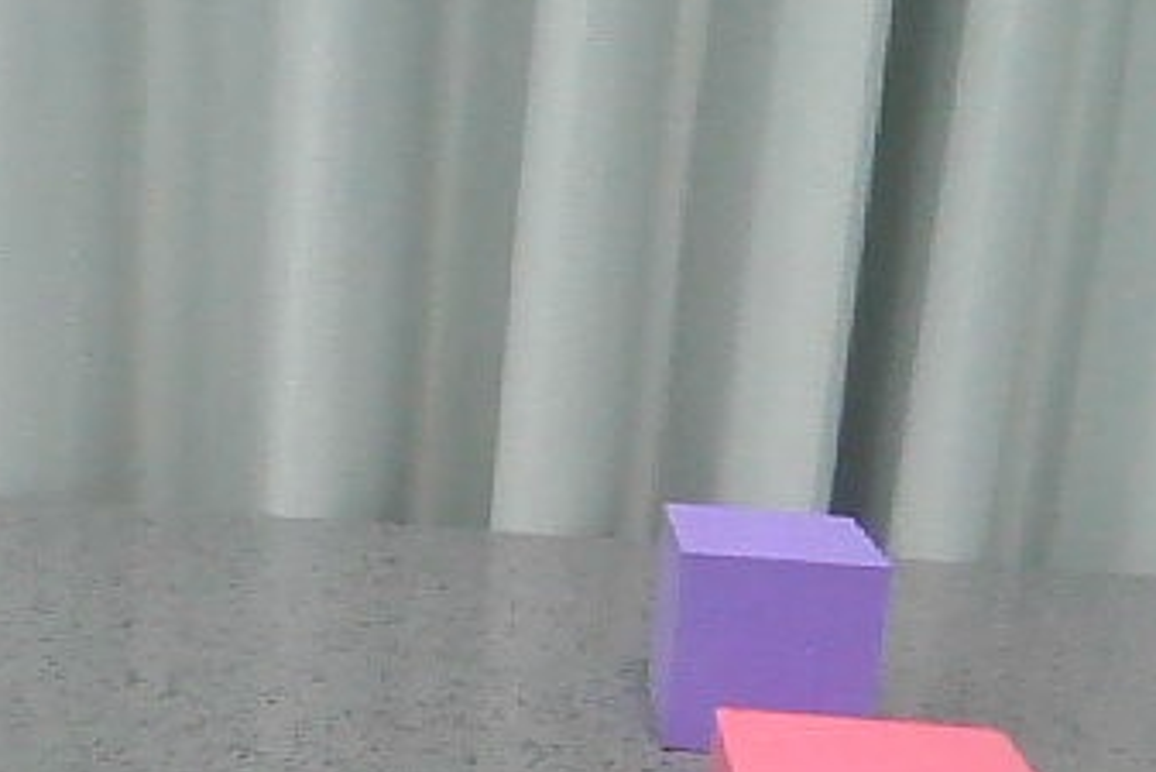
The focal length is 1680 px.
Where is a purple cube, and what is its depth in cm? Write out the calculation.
Pixel: (773, 602)
Opposite edges: (655, 623), (884, 641)
Span in pixels = √((884 − 655)² + (641 − 623)²) = 230 px
True span ≈ 6.6 cm
Depth = focal length × true span ÷ span in pixels = 1680 × 6.6 ÷ 230 = 48.2 cm
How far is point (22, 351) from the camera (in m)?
0.703
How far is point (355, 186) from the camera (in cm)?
69.3
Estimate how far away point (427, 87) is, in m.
0.704
